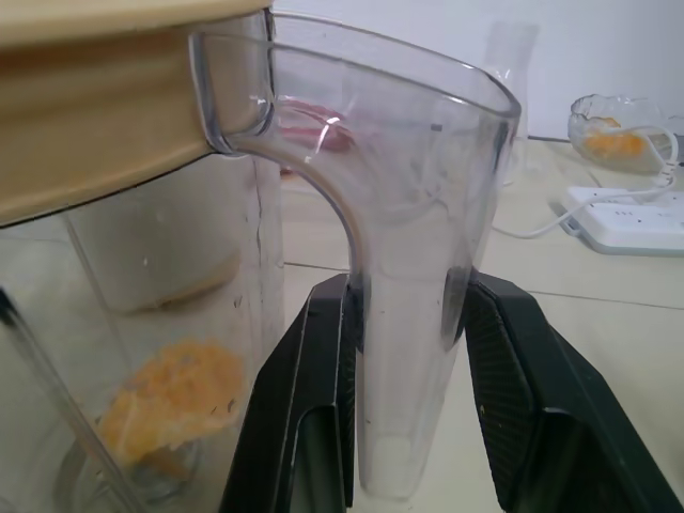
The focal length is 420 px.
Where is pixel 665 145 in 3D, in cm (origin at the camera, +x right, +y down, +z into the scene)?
(41.1, -13.9, 52.0)

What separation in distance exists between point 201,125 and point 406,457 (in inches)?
3.56

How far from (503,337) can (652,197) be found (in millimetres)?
477

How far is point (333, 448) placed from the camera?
0.06m

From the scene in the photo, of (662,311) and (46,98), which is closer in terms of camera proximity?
(46,98)

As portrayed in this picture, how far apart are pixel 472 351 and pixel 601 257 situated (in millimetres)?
344

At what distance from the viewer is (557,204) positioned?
43.5 cm

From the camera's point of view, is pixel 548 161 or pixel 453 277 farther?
pixel 548 161

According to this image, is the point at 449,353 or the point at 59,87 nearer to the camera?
the point at 59,87

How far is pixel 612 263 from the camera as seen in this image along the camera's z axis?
1.163 feet

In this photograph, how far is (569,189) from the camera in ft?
1.40

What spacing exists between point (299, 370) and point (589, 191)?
1.508 feet

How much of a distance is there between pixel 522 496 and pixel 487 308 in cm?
3.0

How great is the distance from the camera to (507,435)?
0.06 meters

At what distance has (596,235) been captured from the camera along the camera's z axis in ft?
1.23

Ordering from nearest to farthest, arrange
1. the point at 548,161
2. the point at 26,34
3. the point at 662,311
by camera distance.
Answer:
the point at 26,34 < the point at 662,311 < the point at 548,161

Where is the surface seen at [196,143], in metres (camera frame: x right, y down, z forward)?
(-0.022, -0.018, 0.065)

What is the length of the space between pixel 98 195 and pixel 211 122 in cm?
2.0

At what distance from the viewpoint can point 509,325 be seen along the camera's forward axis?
6.8 centimetres

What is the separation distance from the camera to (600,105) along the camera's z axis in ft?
1.91

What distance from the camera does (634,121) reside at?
0.56m

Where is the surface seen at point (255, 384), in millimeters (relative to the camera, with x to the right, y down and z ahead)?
(-12, 19, 62)

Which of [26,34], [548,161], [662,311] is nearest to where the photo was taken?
[26,34]
